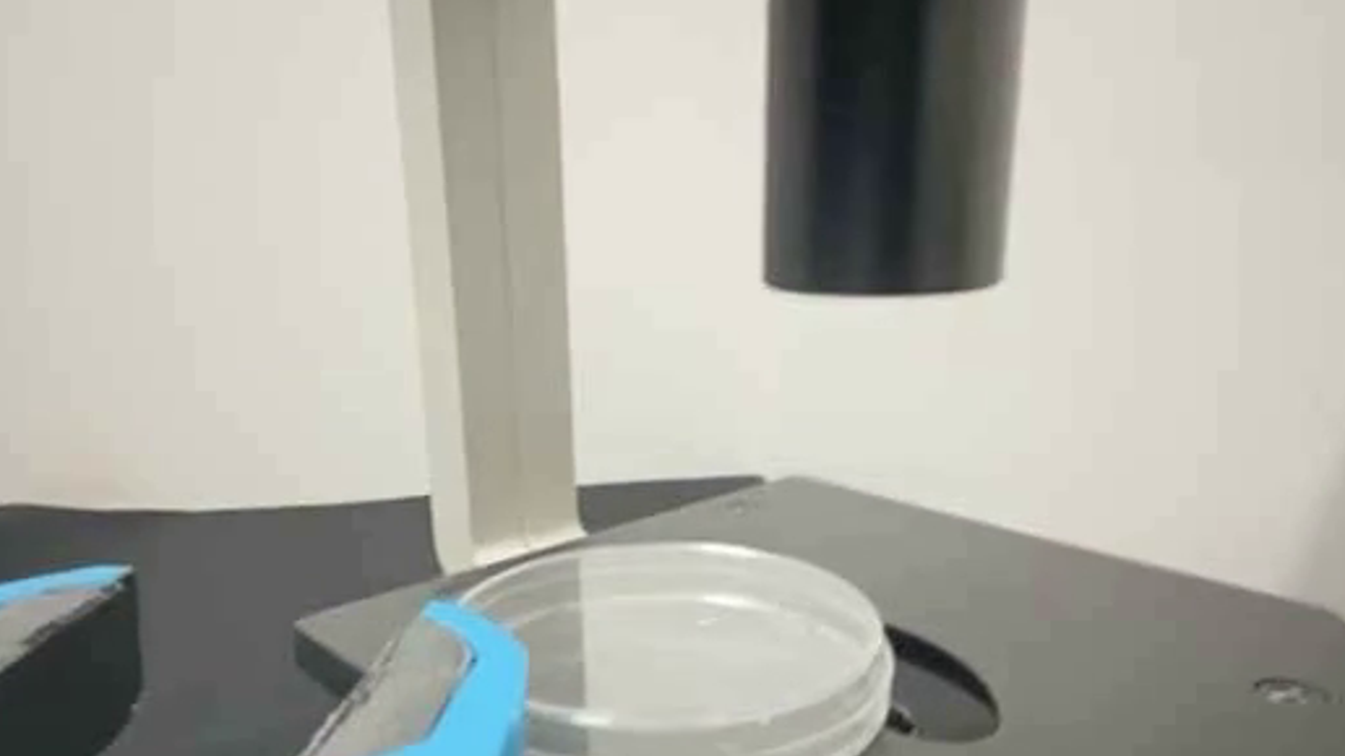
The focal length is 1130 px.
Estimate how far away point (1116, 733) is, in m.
0.217
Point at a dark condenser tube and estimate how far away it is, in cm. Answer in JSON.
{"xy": [892, 3], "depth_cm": 19.5}
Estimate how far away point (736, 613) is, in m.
0.248
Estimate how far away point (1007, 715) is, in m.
0.225
